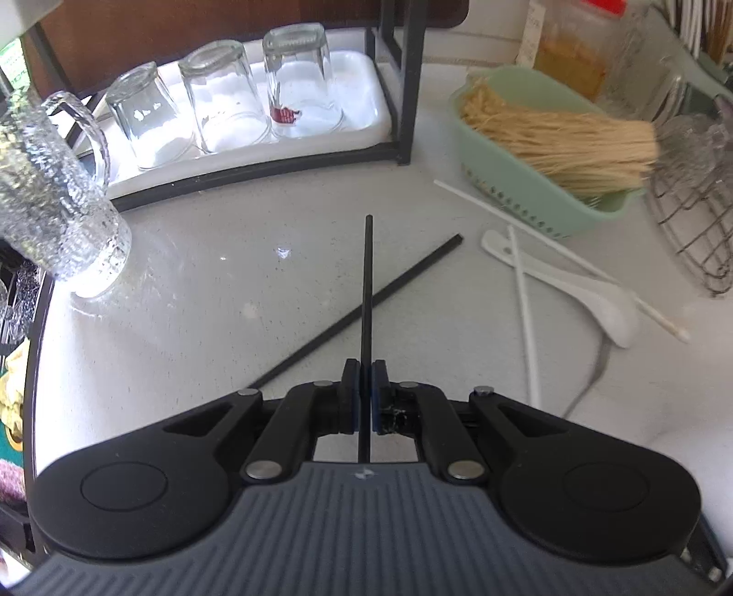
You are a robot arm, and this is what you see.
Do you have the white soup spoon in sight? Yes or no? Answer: Yes.
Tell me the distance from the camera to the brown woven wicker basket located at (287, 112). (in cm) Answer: No brown woven wicker basket visible.
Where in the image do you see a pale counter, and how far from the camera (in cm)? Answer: (229, 294), 20.8 centimeters
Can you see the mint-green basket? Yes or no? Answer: Yes.
